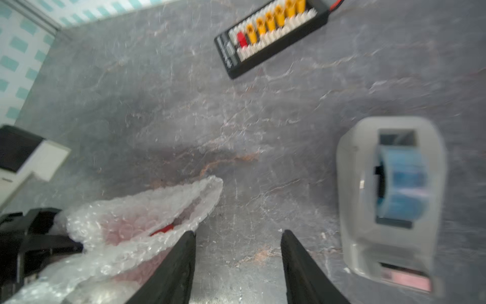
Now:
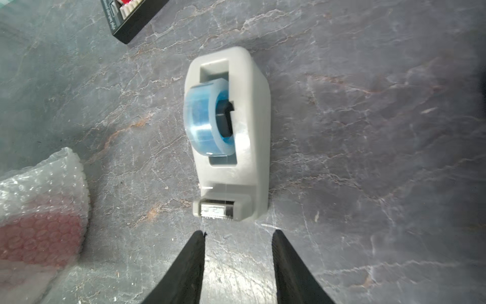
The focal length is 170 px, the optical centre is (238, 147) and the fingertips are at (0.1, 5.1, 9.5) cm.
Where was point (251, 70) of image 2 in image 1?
[442, 144]
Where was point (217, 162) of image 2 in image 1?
[387, 222]
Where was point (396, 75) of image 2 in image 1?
out of view
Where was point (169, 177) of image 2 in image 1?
[283, 220]
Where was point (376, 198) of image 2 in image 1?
out of view
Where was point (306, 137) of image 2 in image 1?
[459, 206]
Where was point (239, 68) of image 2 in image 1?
[432, 140]
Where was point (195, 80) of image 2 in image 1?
[371, 139]
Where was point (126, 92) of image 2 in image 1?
[230, 124]
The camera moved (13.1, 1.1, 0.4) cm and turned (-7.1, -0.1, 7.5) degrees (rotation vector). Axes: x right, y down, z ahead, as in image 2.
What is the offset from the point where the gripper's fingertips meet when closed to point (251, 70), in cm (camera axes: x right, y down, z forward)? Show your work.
In image 1: (442, 144)
Lens distortion: small
Without the rotation = (442, 144) rotated by (7.1, 0.1, -7.5) degrees = (443, 95)
Disparity in x = 443 - 251 = 192 px
Pixels from centre = 443 - 238 = 205 px
Depth = (focal length * move right - pixels from centre * move ahead) / disparity = (170 * 13.1 - 205 * 0.4) / 192 = (2227 - 82) / 192 = 2145 / 192 = 11.2 cm
Right of the camera ≈ 0.8 cm
Down from the camera ≈ -4.7 cm
From the fingertips = (right, down, depth) - fingertips = (0.8, -4.7, 11.2) - (0.1, 5.1, 9.5) = (0.7, -9.8, 1.7) cm
Between the fingers? no
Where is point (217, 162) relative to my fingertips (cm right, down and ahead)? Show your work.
In image 1: (387, 222)
Lens distortion: small
Without the rotation = (387, 222) rotated by (7.1, 0.1, -7.5) degrees = (389, 179)
Disparity in x = 389 - 217 = 172 px
Pixels from centre = 389 - 238 = 151 px
Depth = (focal length * move right - pixels from centre * move ahead) / disparity = (170 * 13.1 - 151 * 0.4) / 172 = (2227 - 60.4) / 172 = 2166.6 / 172 = 12.6 cm
Right of the camera = (x - centre x) * depth / focal length = (217 - 238) * 12.6 / 170 = -1.6 cm
Down from the camera = (y - centre y) * depth / focal length = (162 - 147) * 12.6 / 170 = 1.1 cm
From the fingertips = (right, down, depth) - fingertips = (-1.6, 1.1, 12.6) - (0.1, 5.1, 9.5) = (-1.7, -4.0, 3.1) cm
Between the fingers? no
